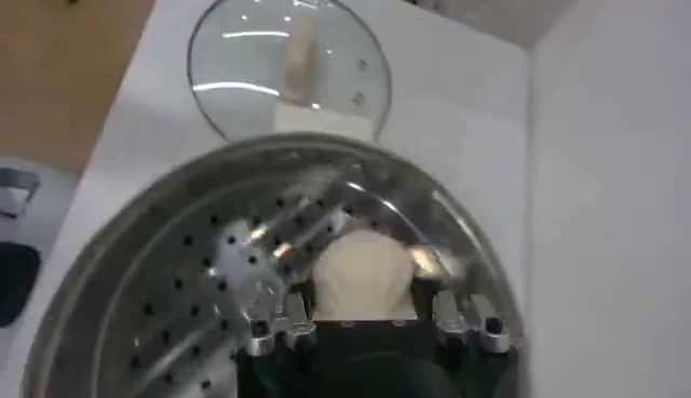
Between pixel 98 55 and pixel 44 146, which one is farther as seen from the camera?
pixel 98 55

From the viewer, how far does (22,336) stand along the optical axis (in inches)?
13.74

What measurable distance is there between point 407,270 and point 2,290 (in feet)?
3.037

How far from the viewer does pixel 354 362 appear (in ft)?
0.359

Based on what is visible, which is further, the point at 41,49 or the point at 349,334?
the point at 41,49

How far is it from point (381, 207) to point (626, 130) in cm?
35.2

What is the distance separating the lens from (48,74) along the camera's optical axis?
3.757 feet

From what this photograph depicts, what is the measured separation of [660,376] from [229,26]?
65.1 centimetres

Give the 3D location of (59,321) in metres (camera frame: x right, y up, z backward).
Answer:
(-0.151, -0.061, -0.182)

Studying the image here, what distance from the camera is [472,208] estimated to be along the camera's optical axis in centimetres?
52.0

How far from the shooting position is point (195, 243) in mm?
272

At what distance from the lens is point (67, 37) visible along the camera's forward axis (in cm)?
119.7

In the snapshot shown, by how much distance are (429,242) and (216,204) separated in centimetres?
17.6

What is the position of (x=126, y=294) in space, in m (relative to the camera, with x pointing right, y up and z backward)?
(-0.158, -0.064, -0.248)

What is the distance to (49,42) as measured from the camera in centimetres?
117.5

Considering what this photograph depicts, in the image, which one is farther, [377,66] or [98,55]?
[98,55]

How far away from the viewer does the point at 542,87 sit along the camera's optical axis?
1.944 ft
